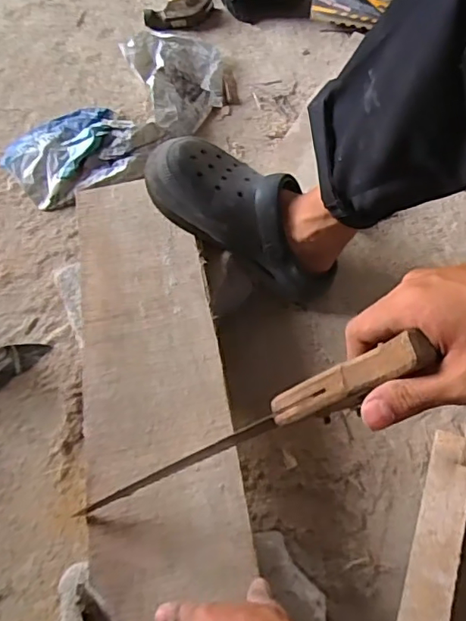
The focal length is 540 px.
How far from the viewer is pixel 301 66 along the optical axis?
85.5 centimetres

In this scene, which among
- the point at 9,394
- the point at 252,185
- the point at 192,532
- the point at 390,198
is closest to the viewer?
the point at 390,198

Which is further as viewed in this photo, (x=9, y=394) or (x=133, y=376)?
(x=9, y=394)

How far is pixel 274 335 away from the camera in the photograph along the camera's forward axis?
0.707 metres

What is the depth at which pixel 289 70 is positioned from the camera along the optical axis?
0.855 metres

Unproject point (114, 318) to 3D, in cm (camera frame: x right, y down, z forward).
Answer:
(-12.7, 0.0, 64.2)

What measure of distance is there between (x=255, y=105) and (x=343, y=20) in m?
0.236

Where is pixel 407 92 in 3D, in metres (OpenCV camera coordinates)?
(0.142, -0.177, 0.398)

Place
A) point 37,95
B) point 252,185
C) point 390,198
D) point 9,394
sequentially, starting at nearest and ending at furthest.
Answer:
1. point 390,198
2. point 252,185
3. point 9,394
4. point 37,95

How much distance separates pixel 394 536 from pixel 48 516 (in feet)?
1.210

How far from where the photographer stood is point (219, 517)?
569 mm

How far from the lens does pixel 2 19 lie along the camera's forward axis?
36.45 inches

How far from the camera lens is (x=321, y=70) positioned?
839 mm

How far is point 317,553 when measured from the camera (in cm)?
62.4

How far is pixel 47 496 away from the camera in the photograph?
2.221 ft

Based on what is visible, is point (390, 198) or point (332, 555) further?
point (332, 555)

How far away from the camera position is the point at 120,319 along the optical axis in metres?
0.641

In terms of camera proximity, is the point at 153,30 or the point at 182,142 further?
the point at 153,30

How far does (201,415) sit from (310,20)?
69.9cm

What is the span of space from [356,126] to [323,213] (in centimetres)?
11.9

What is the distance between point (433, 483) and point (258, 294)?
297 mm

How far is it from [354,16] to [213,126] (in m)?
0.330

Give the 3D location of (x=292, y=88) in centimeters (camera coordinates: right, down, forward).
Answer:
(9.7, -36.9, 83.3)
